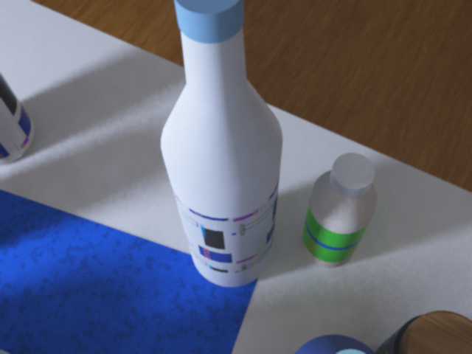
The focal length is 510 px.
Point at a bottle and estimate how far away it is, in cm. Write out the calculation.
Location: (339, 211)
Edges: (310, 195), (368, 224)
Size in the image = sqrt((368 - 310)^2 + (224 - 195)^2) = 65 px
True size: about 4.9 cm
Depth = focal length * true size / size in the image = 510 * 4.9 / 65 = 38.4 cm
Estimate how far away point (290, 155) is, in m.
0.527
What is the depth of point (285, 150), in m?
0.530
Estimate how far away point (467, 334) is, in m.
0.337
